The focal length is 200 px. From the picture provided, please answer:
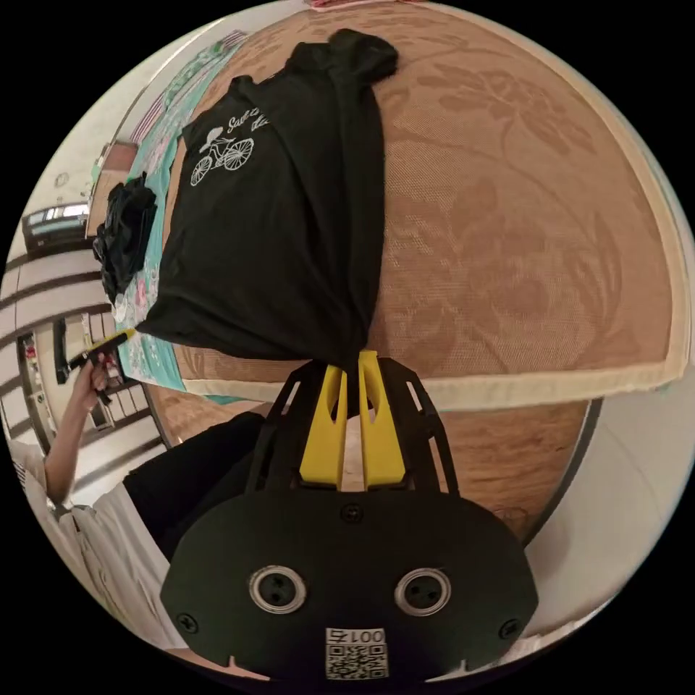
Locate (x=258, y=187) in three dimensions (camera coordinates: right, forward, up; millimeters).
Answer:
(-96, 159, 176)

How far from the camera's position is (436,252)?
13.7cm

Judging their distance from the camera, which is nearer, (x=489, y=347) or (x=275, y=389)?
(x=489, y=347)

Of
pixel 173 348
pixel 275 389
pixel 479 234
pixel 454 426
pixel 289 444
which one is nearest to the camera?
pixel 289 444

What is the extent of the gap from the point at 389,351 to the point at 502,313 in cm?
9.8

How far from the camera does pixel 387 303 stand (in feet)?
0.528

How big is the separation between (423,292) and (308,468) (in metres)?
0.142

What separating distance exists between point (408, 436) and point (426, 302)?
0.112 meters

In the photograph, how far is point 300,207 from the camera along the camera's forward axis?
0.155 m

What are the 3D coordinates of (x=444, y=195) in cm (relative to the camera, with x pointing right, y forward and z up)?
(7.6, 12.2, 12.6)

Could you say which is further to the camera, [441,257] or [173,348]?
[173,348]

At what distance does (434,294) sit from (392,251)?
0.157 feet

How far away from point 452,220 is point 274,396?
0.269m

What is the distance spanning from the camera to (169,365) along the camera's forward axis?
0.354 meters

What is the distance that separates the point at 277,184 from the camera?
0.507ft

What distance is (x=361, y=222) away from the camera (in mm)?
144

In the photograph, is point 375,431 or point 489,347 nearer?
point 375,431

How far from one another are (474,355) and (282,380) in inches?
7.87

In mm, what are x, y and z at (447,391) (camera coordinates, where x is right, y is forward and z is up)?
(84, 160, -32)

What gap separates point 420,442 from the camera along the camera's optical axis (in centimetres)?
6.8

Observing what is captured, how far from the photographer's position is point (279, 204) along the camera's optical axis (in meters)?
0.158

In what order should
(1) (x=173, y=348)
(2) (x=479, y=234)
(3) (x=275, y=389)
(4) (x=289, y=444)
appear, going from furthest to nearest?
(1) (x=173, y=348)
(3) (x=275, y=389)
(2) (x=479, y=234)
(4) (x=289, y=444)

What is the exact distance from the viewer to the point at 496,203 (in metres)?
0.107
